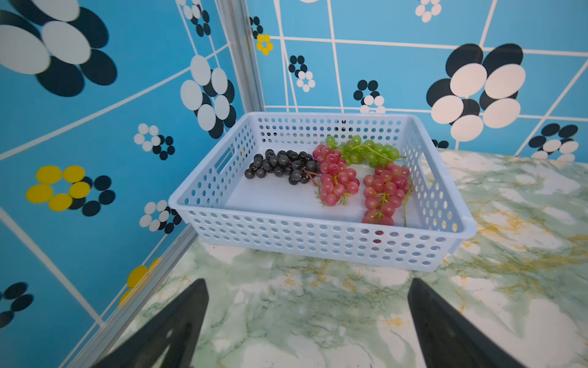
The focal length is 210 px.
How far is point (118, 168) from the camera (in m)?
0.26
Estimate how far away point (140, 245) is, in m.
0.29
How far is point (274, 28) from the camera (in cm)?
41.6
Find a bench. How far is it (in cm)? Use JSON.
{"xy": [285, 305], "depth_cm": 23.5}
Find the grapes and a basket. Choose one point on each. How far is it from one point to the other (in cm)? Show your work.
Grapes: pixel (337, 178), depth ≈ 33.6 cm
Basket: pixel (318, 245), depth ≈ 24.8 cm
Difference across the image ≈ 8.2 cm
Depth difference = 33.6 - 24.8 = 8.8 cm
Straight-line distance = sqrt(difference across the image^2 + depth difference^2) = sqrt(8.2^2 + 8.8^2) = 12.0 cm
